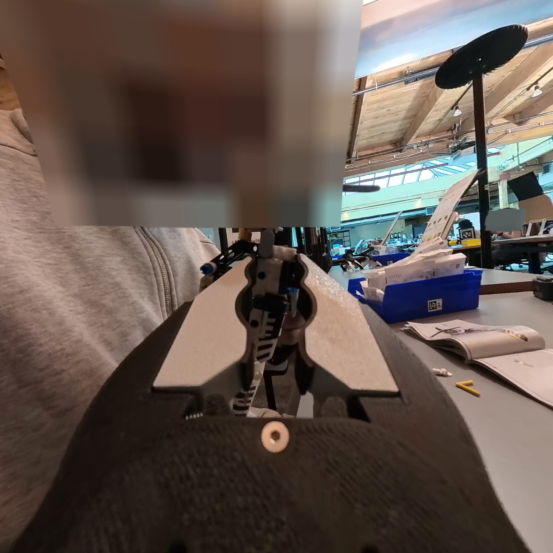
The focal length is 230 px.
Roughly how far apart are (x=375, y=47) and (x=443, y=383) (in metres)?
2.666

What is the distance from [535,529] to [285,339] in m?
0.216

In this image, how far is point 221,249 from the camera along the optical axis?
71.5 centimetres

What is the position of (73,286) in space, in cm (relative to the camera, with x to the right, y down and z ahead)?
(-16.0, 0.8, 18.3)

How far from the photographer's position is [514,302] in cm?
63.0

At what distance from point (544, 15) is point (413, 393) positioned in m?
3.300

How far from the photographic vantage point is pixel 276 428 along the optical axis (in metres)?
0.052

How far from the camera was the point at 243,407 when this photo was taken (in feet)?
0.602

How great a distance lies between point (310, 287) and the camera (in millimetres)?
103

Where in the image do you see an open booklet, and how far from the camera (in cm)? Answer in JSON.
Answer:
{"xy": [478, 341], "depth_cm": 37.4}

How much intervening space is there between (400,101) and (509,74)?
171.0cm

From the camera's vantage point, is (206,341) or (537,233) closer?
(206,341)

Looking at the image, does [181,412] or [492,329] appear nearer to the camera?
[181,412]

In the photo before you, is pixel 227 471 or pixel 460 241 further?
pixel 460 241

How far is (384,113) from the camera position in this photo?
14.862ft

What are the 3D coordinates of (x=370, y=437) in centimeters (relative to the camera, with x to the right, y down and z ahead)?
(2.0, 3.5, 5.0)

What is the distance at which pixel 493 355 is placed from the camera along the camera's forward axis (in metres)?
0.363

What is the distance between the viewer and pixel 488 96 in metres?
4.459
